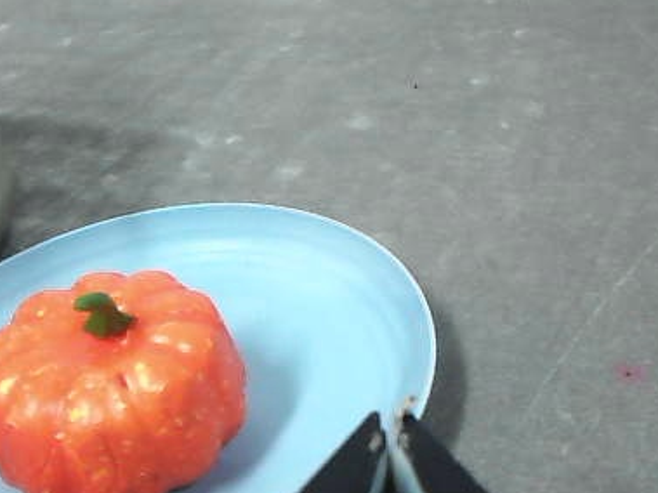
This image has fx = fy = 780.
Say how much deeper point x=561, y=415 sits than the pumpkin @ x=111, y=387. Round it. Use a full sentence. The depth offset of point x=561, y=415 relative to the pumpkin @ x=111, y=387 is 0.04 m.
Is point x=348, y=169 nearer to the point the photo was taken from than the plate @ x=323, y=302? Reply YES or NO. NO.
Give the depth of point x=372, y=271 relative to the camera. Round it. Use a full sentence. The estimated depth of point x=372, y=271 from the camera is 0.32 m.
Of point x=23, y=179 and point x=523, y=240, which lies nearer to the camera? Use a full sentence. Between point x=23, y=179 and point x=523, y=240, the lens is nearest to point x=523, y=240.
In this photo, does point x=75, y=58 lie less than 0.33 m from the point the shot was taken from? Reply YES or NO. NO.
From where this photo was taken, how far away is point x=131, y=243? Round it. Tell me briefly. Point x=131, y=243 is at a depth of 0.35 m.
